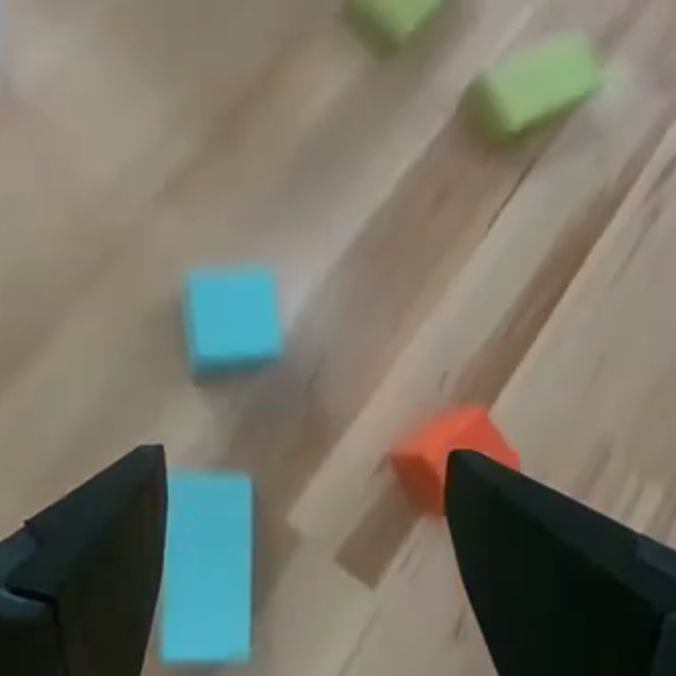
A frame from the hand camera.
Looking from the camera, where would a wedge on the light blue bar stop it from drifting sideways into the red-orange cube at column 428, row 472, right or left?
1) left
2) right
2
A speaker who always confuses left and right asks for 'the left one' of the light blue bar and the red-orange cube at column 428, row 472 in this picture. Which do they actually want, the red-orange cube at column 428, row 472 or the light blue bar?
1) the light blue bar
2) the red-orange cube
2
